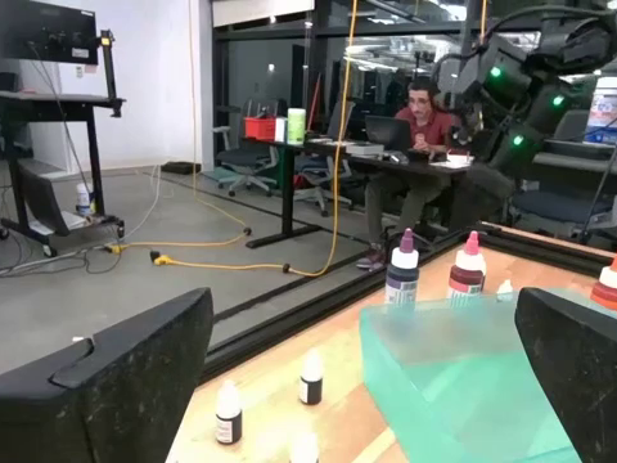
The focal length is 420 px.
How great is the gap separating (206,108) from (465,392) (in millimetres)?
4557

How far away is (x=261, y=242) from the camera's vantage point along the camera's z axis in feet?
9.460

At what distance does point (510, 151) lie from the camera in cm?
46.2

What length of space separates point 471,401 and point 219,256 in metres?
2.426

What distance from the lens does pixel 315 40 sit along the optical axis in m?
3.759

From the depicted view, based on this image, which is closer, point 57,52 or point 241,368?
point 241,368

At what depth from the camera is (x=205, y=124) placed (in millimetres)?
4540

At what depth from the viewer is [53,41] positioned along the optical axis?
2.495 m

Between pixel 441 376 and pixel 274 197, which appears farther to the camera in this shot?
pixel 274 197

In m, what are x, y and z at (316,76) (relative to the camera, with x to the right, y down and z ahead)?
(0.079, -1.403, 3.781)

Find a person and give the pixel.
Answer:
(422,122)

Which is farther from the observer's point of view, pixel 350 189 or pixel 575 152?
pixel 350 189

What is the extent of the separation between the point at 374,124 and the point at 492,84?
79.63 inches

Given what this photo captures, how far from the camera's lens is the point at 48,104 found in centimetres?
241.5

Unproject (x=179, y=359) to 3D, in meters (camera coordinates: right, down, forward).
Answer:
(-0.027, 0.027, 0.089)

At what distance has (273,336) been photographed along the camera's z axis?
43.6cm

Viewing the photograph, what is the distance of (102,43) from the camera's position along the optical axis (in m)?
2.632

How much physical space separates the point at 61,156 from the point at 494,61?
13.319ft
